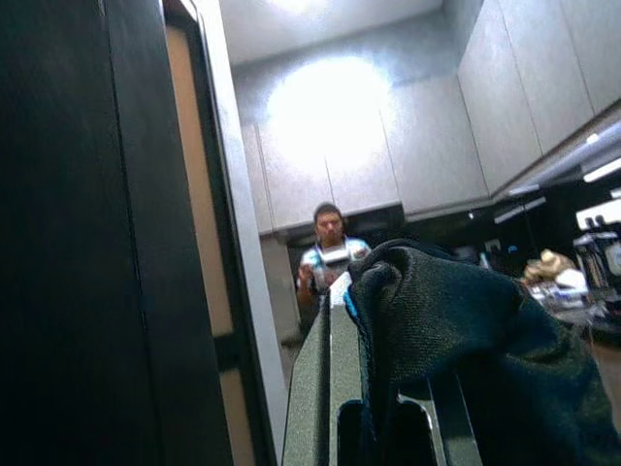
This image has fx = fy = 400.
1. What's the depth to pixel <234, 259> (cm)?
Approximately 100.1 cm
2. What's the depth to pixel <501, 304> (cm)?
Approximately 8.1 cm
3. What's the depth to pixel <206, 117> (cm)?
Approximately 105.0 cm
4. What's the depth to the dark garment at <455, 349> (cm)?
Approximately 7.3 cm
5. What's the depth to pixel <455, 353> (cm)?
Approximately 7.3 cm
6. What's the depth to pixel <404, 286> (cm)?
Approximately 8.1 cm
